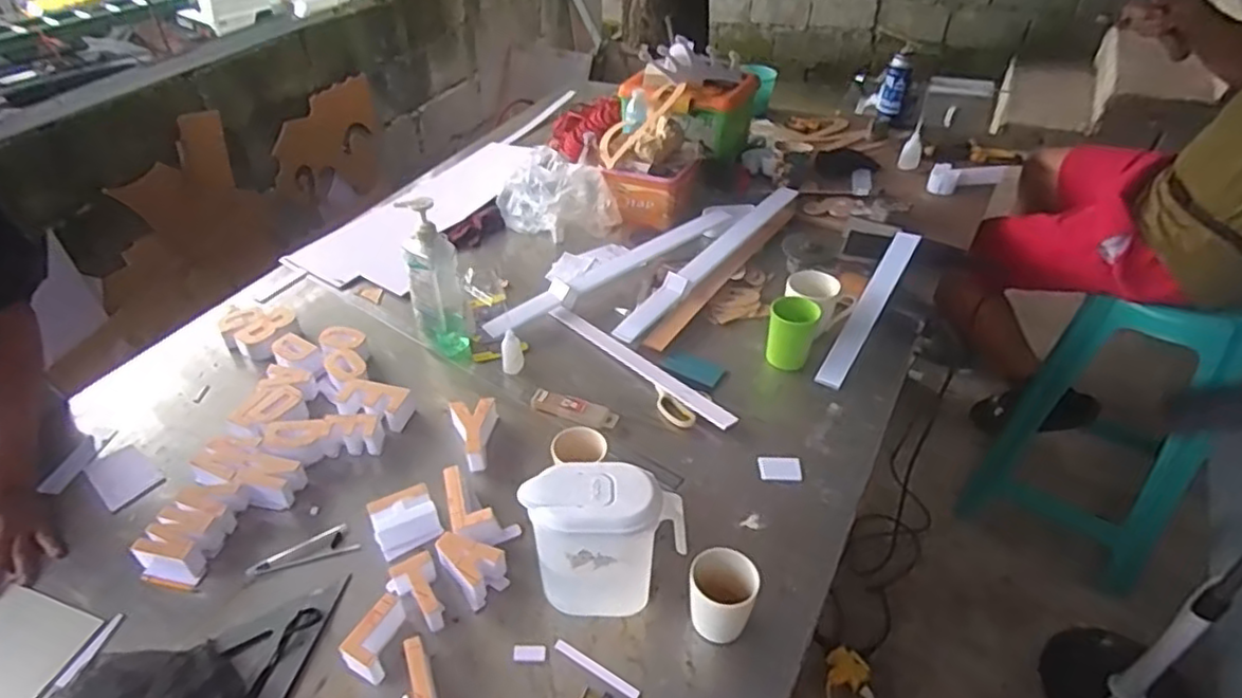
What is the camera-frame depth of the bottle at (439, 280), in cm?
118.4
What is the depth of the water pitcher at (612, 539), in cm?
80.3
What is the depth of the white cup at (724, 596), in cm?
78.9
